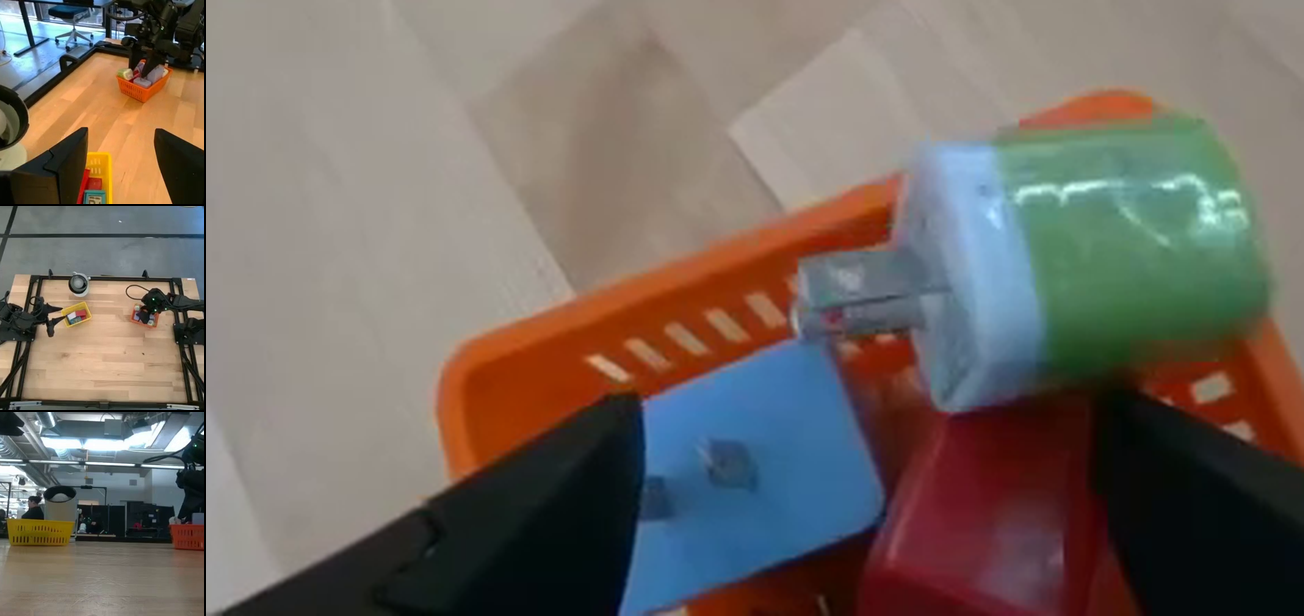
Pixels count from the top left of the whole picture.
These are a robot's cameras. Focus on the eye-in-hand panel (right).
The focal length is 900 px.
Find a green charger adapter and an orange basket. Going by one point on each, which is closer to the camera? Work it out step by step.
Green charger adapter: at (1103, 260), depth ~ 9.4 cm
Orange basket: at (578, 351), depth ~ 13.1 cm
Depths: 9.4 < 13.1
Closer to the camera: green charger adapter
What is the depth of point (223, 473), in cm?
20.9
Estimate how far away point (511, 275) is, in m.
0.201
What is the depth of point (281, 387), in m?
0.210
